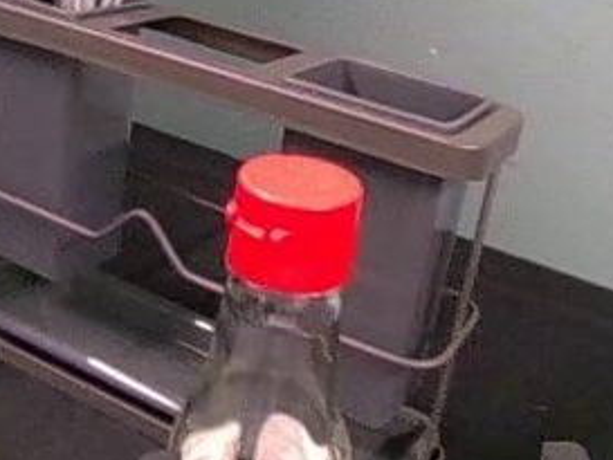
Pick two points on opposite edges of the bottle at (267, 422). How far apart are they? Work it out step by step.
True size ≈ 4.1 cm
Edges: (180, 416), (346, 428)
Size in pixels = √((346 - 180)² + (428 - 416)²) = 166 px
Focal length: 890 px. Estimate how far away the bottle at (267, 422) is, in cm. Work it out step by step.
Distance from the camera = focal length × true size / size in pixels = 890 × 4.1 / 166 = 22.0 cm
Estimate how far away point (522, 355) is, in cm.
46.7
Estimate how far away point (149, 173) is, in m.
0.613
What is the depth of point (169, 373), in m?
0.378
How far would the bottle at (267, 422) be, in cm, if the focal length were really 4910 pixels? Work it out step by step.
Distance from the camera = focal length × true size / size in pixels = 4910 × 4.1 / 166 = 121.3 cm
